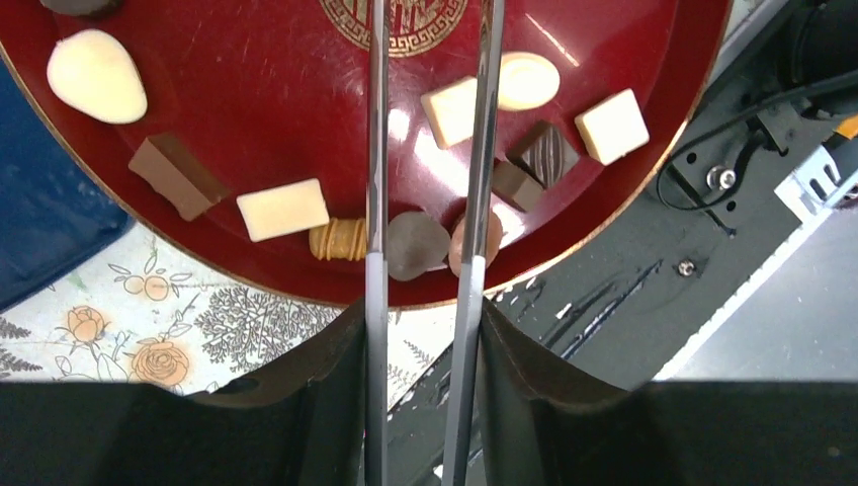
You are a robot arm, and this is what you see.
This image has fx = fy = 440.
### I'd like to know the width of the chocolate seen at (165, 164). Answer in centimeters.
2.2 cm

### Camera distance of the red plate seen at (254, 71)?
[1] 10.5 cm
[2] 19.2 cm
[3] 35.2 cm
[2]

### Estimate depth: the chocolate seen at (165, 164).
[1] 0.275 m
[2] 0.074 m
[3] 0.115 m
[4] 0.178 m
[4]

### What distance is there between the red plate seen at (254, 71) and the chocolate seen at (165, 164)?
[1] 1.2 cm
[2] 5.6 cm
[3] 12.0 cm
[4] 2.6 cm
[2]

